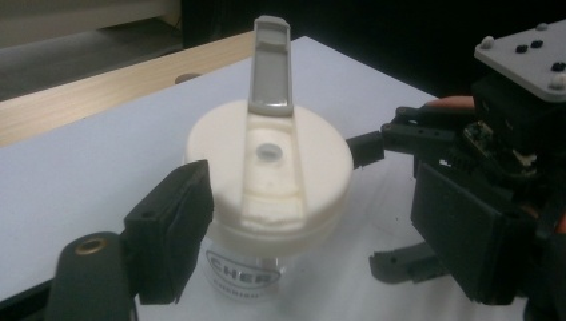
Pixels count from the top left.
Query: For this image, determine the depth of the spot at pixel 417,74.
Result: 28.4 inches
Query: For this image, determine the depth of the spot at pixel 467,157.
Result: 7.0 inches
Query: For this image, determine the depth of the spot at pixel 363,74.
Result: 18.5 inches
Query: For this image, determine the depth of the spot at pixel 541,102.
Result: 5.1 inches
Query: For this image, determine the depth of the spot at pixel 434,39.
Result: 26.1 inches
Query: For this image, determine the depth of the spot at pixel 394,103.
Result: 16.5 inches
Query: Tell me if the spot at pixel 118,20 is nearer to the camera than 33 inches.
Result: No
